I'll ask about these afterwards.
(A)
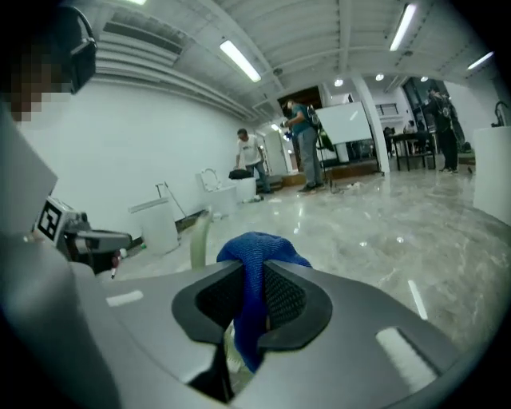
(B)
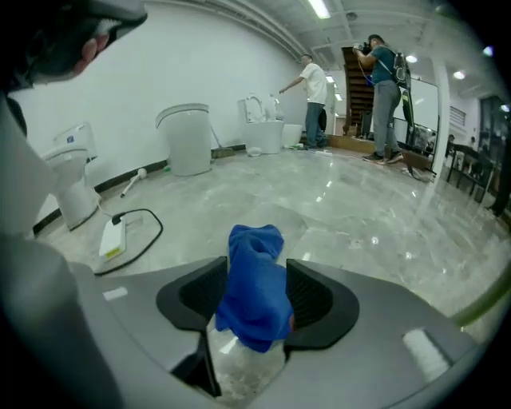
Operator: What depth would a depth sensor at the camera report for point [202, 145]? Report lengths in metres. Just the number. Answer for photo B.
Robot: 0.73
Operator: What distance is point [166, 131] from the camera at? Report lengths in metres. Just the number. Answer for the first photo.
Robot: 1.51
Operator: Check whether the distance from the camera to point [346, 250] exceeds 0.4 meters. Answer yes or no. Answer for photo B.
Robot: No
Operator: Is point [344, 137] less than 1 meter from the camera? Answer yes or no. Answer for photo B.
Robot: No
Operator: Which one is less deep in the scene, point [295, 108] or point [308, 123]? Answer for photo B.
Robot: point [308, 123]
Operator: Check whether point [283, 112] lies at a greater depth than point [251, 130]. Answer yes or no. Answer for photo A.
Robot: No
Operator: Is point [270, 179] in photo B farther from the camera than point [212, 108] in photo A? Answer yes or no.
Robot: No
